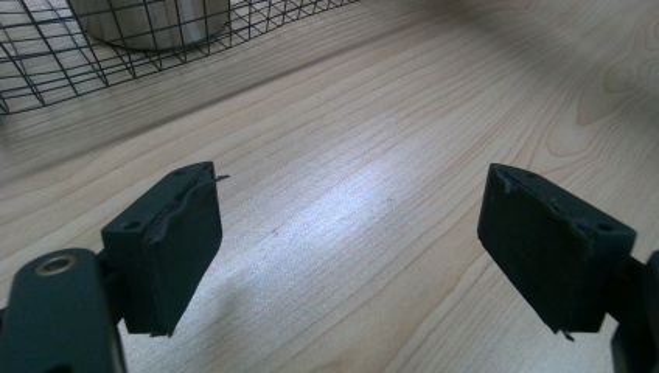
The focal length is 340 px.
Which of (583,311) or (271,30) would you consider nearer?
(583,311)

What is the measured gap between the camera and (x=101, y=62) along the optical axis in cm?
18.0

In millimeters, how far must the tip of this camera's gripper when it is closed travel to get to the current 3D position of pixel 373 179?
56

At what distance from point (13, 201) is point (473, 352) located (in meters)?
0.19

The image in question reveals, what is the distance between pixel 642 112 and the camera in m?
0.24

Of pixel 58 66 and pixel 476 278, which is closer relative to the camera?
pixel 476 278

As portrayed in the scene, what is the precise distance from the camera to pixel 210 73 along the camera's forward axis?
18.7cm

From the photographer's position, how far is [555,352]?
0.13 meters

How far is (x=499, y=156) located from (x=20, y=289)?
0.660 feet

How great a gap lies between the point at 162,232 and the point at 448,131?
166 mm

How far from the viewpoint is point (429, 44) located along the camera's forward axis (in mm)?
240

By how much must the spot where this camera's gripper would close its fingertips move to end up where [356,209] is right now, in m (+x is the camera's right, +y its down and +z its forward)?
(0.003, 0.008, 0.044)

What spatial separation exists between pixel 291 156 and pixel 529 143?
0.464 ft

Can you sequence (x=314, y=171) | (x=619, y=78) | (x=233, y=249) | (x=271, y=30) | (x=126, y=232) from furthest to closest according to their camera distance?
1. (x=619, y=78)
2. (x=271, y=30)
3. (x=314, y=171)
4. (x=233, y=249)
5. (x=126, y=232)

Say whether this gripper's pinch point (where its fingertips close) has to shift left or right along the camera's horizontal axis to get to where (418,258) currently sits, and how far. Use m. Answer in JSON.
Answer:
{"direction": "right", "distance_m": 0.029}

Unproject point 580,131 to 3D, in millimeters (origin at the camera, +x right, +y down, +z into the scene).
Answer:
(160, -35, 213)

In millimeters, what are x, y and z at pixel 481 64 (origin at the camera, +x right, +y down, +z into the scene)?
(107, -86, 237)

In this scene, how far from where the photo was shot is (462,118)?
20.1 cm

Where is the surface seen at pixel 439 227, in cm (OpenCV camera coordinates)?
(5.1, 1.9, 15.7)

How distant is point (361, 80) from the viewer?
20.6cm

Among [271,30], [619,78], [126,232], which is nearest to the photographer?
[126,232]

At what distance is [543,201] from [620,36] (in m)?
0.33

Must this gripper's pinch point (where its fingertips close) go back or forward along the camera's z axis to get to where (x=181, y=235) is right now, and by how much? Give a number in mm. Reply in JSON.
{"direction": "back", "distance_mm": 34}

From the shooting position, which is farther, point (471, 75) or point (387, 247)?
point (471, 75)

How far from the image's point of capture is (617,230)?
6.4 centimetres

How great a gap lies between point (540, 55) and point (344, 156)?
0.20 meters

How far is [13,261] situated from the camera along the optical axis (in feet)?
0.39
